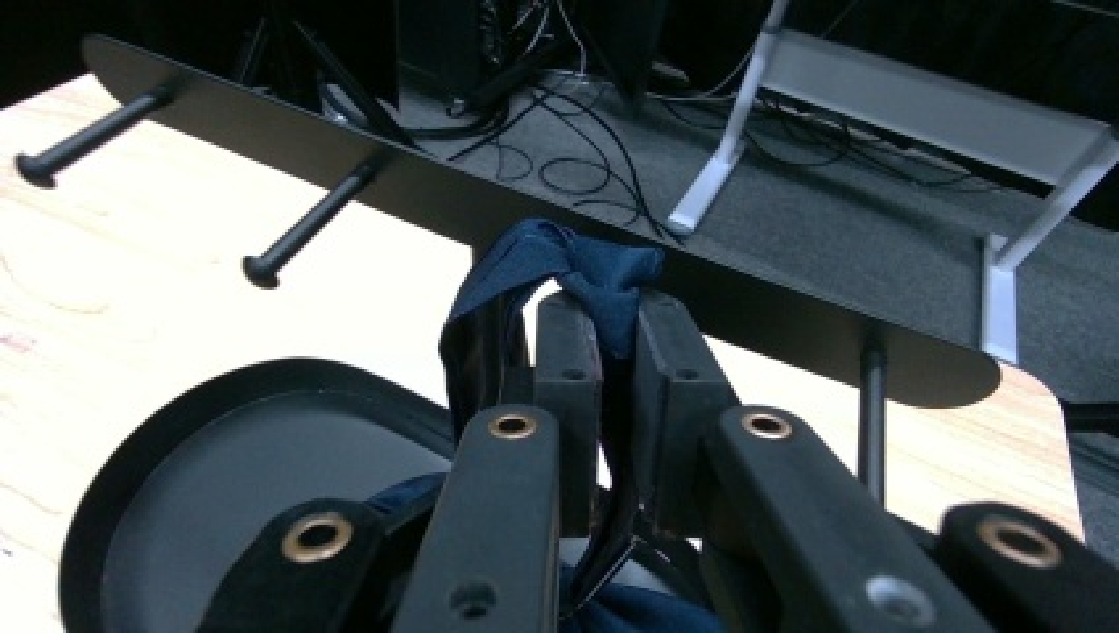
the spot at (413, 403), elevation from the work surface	18 mm
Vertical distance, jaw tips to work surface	187 mm
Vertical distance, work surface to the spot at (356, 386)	15 mm
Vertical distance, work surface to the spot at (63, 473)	0 mm
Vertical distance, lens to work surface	276 mm
